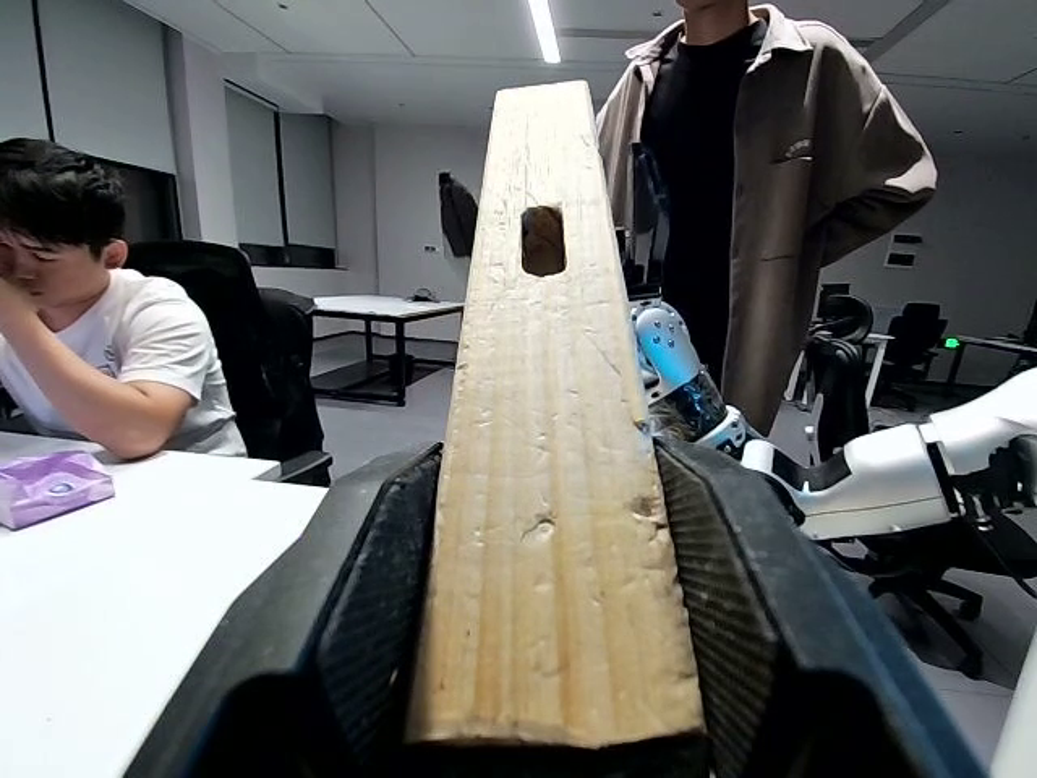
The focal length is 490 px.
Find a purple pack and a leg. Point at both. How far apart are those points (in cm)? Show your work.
Purple pack: at (47, 488), depth ≈ 64.1 cm
Leg: at (545, 326), depth ≈ 10.3 cm
Gap in the image plane ≈ 65.2 cm
Depth gap = 64.1 - 10.3 = 53.8 cm
Total distance = √(gap in the image plane² + depth gap²) = √(65.2² + 53.8²) = 84.5 cm
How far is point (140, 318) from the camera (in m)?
0.907
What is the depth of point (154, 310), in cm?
92.1
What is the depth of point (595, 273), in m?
0.112
